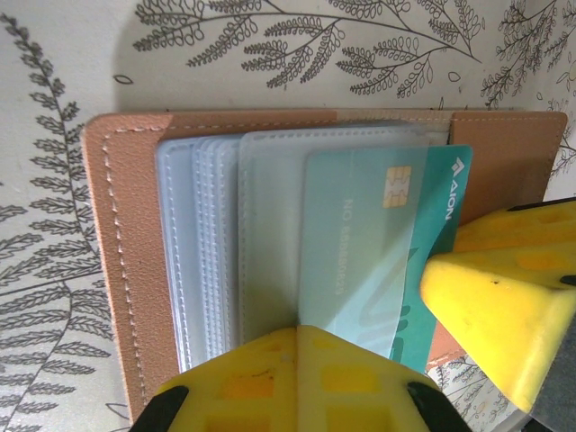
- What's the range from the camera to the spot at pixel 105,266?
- It's roughly 73 mm from the lens.
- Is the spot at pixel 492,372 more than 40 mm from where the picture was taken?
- yes
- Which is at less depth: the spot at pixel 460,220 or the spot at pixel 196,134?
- That's the spot at pixel 196,134.
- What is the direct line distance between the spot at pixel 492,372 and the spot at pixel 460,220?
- About 53 mm.
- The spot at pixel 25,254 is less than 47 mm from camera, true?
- no
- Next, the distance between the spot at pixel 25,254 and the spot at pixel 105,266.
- It's about 14 mm.
